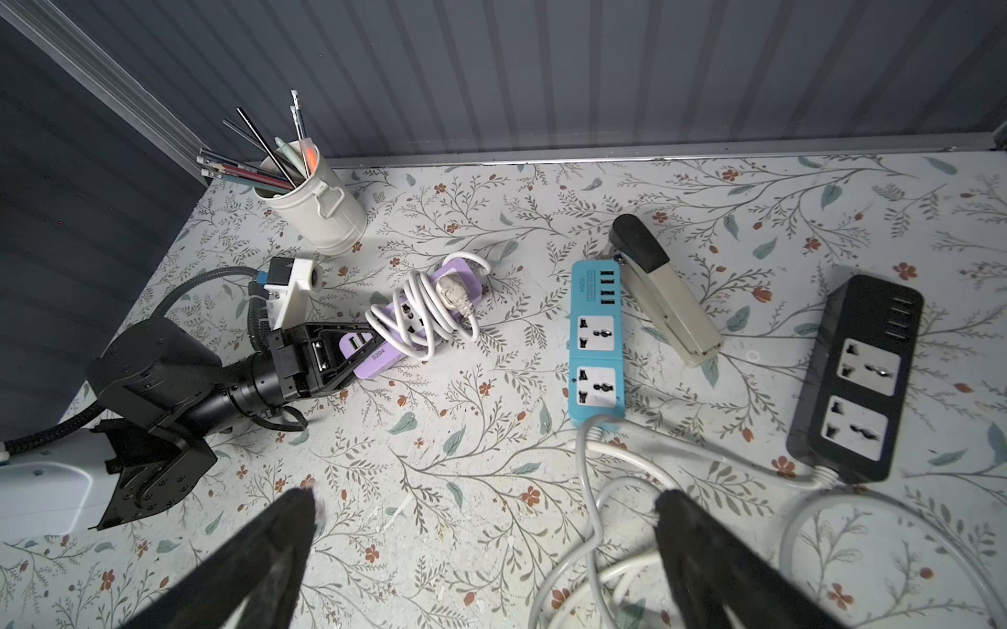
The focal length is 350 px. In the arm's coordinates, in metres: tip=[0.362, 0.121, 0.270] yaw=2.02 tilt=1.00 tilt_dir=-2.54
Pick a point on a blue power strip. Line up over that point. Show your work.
Blue power strip: pixel (596, 293)
Where the gripper would land: (558, 520)
Offset right in the image ≈ 0.058 m
Offset up in the image ≈ 0.187 m
Image right, in the arm's axes = (cos(yaw), sin(yaw)) = (cos(2.02), sin(2.02)) = (-0.434, 0.901)
Image up, in the arm's axes = (-sin(yaw), cos(yaw)) = (-0.901, -0.434)
Move = offset right × image right + offset up × image up = 0.058 × (-0.434, 0.901) + 0.187 × (-0.901, -0.434) = (-0.194, -0.029) m
Target = tip + move = (0.362, 0.121) + (-0.194, -0.029) = (0.168, 0.092) m
Distance to move = √((-0.194)² + (-0.029)²) = 0.196 m
Lined up already (within 0.02 m)? 0.196 ≥ 0.02, so no
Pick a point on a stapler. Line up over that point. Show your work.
Stapler: pixel (652, 280)
Where the gripper would land: (558, 520)
Offset right in the image ≈ 0.109 m
Offset up in the image ≈ 0.184 m
Image right, in the arm's axes = (cos(yaw), sin(yaw)) = (cos(2.02), sin(2.02)) = (-0.434, 0.901)
Image up, in the arm's axes = (-sin(yaw), cos(yaw)) = (-0.901, -0.434)
Move = offset right × image right + offset up × image up = 0.109 × (-0.434, 0.901) + 0.184 × (-0.901, -0.434) = (-0.213, 0.018) m
Target = tip + move = (0.362, 0.121) + (-0.213, 0.018) = (0.149, 0.139) m
Distance to move = √((-0.213)² + 0.018²) = 0.214 m
Lined up already (within 0.02 m)? 0.214 ≥ 0.02, so no
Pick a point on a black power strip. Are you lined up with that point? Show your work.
Black power strip: pixel (844, 429)
Where the gripper would land: (558, 520)
Offset right in the image ≈ 0.221 m
Offset up in the image ≈ 0.056 m
Image right, in the arm's axes = (cos(yaw), sin(yaw)) = (cos(2.02), sin(2.02)) = (-0.434, 0.901)
Image up, in the arm's axes = (-sin(yaw), cos(yaw)) = (-0.901, -0.434)
Move = offset right × image right + offset up × image up = 0.221 × (-0.434, 0.901) + 0.056 × (-0.901, -0.434) = (-0.146, 0.175) m
Target = tip + move = (0.362, 0.121) + (-0.146, 0.175) = (0.216, 0.296) m
Distance to move = √((-0.146)² + 0.175²) = 0.228 m
Lined up (within 0.02 m)? 0.228 ≥ 0.02, so no
